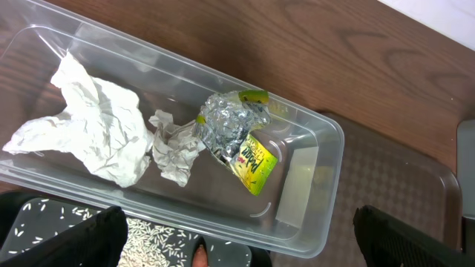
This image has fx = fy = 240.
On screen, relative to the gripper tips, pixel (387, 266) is lower.
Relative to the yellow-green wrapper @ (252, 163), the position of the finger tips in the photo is lower.
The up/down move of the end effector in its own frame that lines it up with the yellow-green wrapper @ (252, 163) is 4 inches down.
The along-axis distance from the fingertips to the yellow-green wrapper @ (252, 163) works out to 7 inches.
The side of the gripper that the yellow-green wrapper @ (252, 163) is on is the right.
